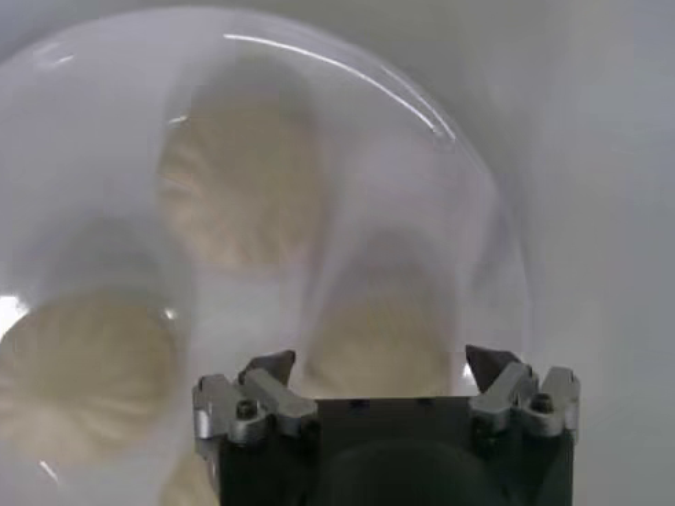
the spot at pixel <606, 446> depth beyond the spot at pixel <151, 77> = 4.3cm.
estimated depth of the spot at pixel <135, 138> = 23.4cm.
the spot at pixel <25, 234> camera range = 23.1cm.
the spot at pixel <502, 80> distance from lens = 25.9cm.
